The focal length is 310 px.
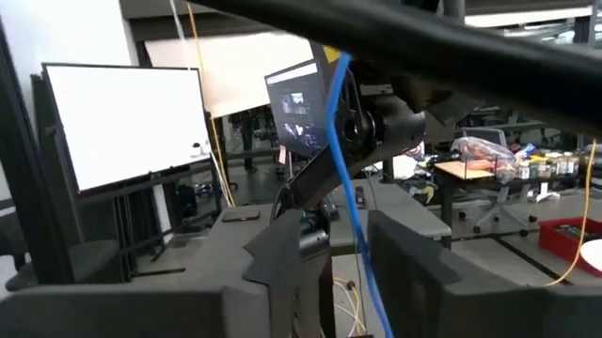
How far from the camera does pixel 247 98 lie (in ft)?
10.278

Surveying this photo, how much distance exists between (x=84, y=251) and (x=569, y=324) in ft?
7.585

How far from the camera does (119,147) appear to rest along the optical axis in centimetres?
237.2

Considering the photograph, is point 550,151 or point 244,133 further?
point 244,133

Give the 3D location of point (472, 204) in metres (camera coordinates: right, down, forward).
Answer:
(1.832, 0.380, 3.332)

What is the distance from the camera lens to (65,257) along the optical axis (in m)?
0.466

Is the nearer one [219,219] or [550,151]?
[219,219]

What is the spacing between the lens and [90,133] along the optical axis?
2192mm

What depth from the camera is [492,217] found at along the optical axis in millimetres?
3082

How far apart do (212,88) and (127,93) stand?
83.1 cm

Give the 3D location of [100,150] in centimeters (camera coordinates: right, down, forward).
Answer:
(-154.4, -14.4, 225.0)

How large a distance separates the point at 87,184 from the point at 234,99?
1521 mm

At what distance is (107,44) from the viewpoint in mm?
2653

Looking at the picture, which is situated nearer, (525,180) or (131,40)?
(525,180)

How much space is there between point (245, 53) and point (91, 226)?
2033 millimetres

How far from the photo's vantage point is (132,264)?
2.569 m

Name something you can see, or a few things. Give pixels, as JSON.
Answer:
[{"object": "cord", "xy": [350, 197]}]

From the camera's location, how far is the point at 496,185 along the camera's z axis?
6.292 feet
